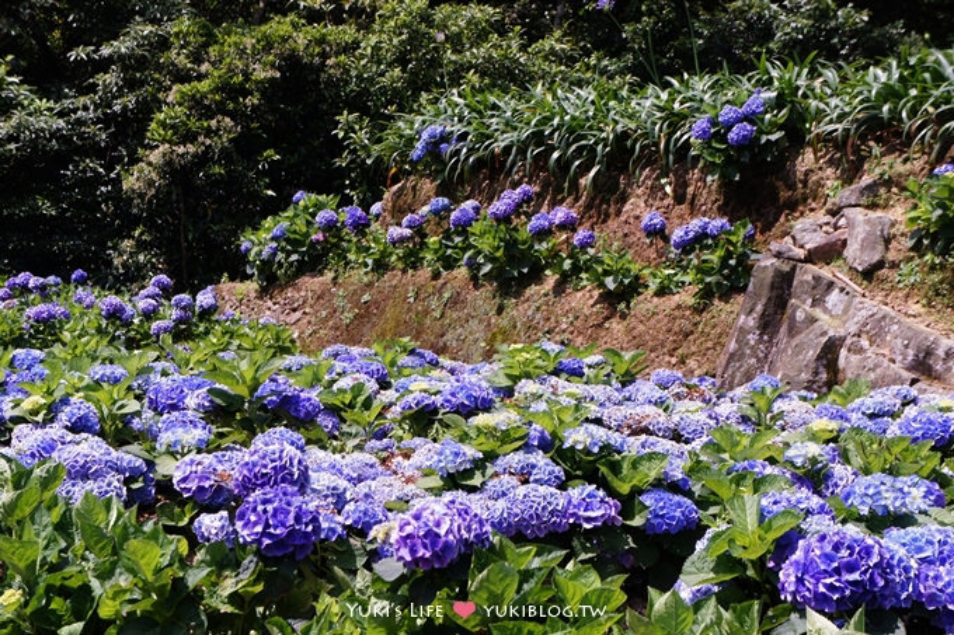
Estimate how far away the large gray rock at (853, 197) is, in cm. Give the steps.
Opposite edges: (826, 210), (880, 184)
True size: about 36.2 cm
Size in the image = sqrt((880 - 826)^2 + (210 - 184)^2) = 60 px
Focal length: about 880 px
Distance = focal length * true size / size in the image = 880 * 36.2 / 60 = 530.9 cm
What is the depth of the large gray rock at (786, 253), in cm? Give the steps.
Opposite edges: (768, 246), (807, 257)
True size: about 23.7 cm
Size in the image = sqrt((807 - 768)^2 + (257 - 246)^2) = 41 px
Distance = focal length * true size / size in the image = 880 * 23.7 / 41 = 508.7 cm
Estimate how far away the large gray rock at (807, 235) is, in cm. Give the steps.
Opposite edges: (792, 240), (820, 224)
True size: about 19.4 cm
Size in the image = sqrt((820 - 792)^2 + (240 - 224)^2) = 32 px
Distance = focal length * true size / size in the image = 880 * 19.4 / 32 = 533.5 cm
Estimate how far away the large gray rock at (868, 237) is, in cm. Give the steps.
Opposite edges: (862, 208), (862, 274)
True size: about 37.1 cm
Size in the image = 274 - 208 = 66 px
Distance = focal length * true size / size in the image = 880 * 37.1 / 66 = 494.7 cm
